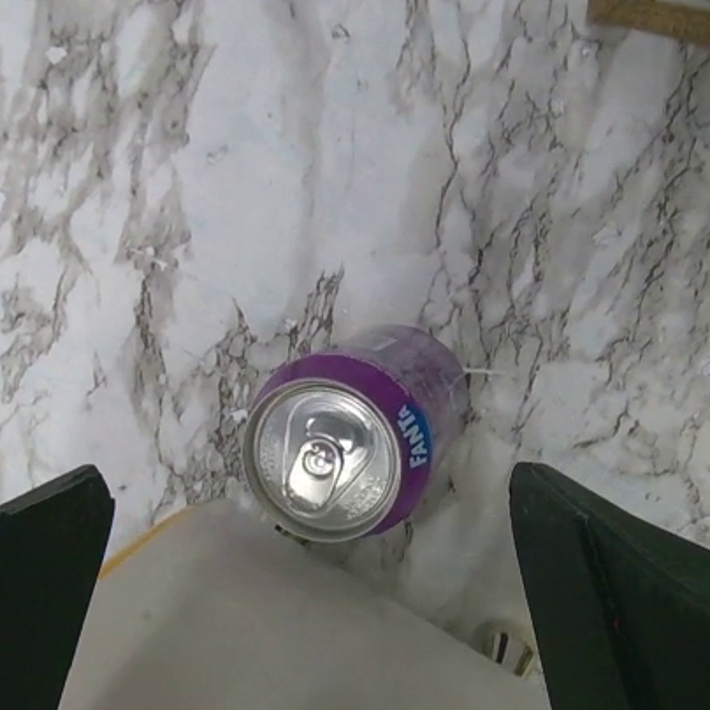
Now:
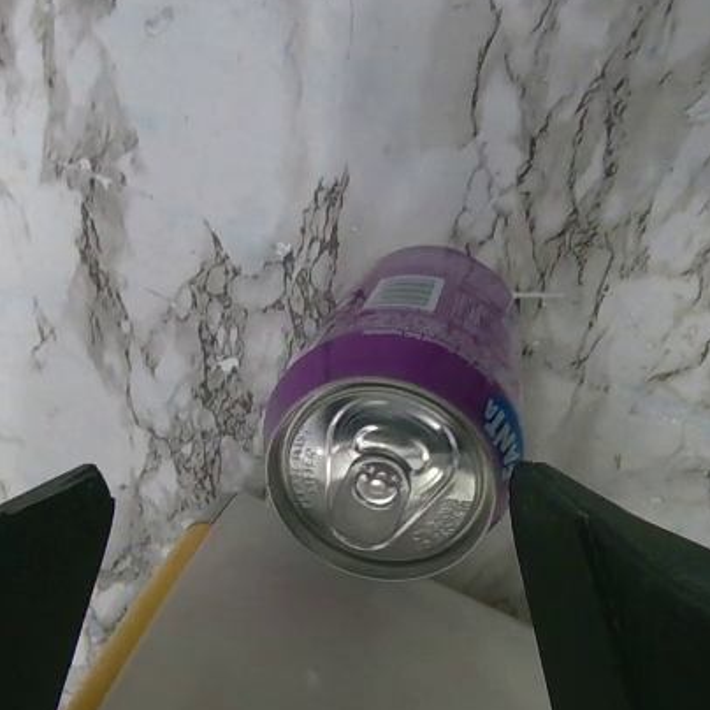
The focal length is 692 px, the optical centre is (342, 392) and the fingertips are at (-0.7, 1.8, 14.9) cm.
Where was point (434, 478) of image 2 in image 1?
[359, 459]
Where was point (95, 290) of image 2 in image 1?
[143, 348]
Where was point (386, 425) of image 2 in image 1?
[329, 417]
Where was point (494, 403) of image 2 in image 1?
[407, 408]
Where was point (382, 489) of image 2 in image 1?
[322, 464]
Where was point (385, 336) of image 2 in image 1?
[335, 356]
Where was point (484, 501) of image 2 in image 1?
[396, 482]
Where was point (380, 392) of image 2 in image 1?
[326, 392]
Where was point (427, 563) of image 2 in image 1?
[355, 529]
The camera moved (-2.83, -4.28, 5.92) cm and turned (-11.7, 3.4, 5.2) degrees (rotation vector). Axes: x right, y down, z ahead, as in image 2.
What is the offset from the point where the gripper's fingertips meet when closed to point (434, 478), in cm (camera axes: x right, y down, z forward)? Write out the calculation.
In image 1: (359, 459)
Lens distortion: small
Without the rotation = (359, 459) rotated by (11.7, -3.4, -5.2) degrees = (317, 317)
Shift in y = 317 − 478 = -161 px
Pixels from centre = 317 − 392 = -75 px
Depth = (focal length × move down − pixels from centre × move ahead) / shift = (692 × (-4.28) − (-75) × 5.92) / (-161) = (-2961.76 − (-444)) / (-161) = -2517.76 / (-161) = 15.6 cm
Right of the camera = (x − centre x) × depth / focal length = (434 − 342) × 15.6 / 692 = 2.1 cm
Down from the camera = (y − centre y) × depth / focal length = (478 − 392) × 15.6 / 692 = 1.9 cm
Offset = (right, down, depth) − fingertips = (2.1, 1.9, 15.6) − (-0.7, 1.8, 14.9) = (2.8, 0.1, 0.7) cm
Between the fingers? maybe
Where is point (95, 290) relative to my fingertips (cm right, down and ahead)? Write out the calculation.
In image 1: (143, 348)
Lens distortion: small
Without the rotation = (143, 348) rotated by (11.7, -3.4, -5.2) degrees = (80, 222)
Shift in y = 222 − 290 = -68 px
Pixels from centre = 222 − 392 = -170 px
Depth = (focal length × move down − pixels from centre × move ahead) / shift = (692 × (-4.28) − (-170) × 5.92) / (-68) = (-2961.76 − (-1006.4)) / (-68) = -1955.36 / (-68) = 28.8 cm
Right of the camera = (x − centre x) × depth / focal length = (95 − 342) × 28.8 / 692 = -10.3 cm
Down from the camera = (y − centre y) × depth / focal length = (290 − 392) × 28.8 / 692 = -4.2 cm
Offset = (right, down, depth) − fingertips = (-10.3, -4.2, 28.8) − (-0.7, 1.8, 14.9) = (-9.6, -6.0, 13.9) cm
Between the fingers? no
